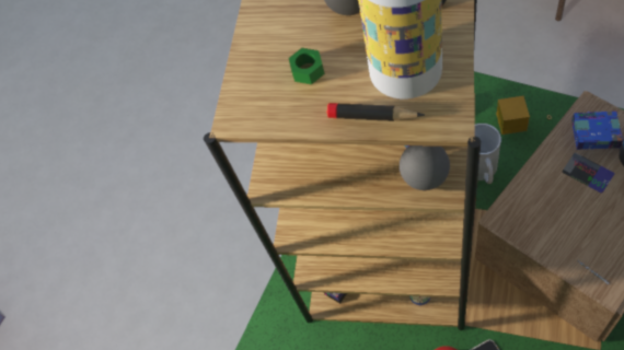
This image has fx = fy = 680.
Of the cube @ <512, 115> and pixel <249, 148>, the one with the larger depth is pixel <249, 148>.
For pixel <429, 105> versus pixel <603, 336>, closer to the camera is pixel <429, 105>.
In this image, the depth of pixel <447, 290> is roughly 120 cm.
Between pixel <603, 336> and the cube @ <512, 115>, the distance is 51 cm.
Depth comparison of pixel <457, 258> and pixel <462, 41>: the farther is pixel <457, 258>.
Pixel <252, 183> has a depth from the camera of 98 cm.
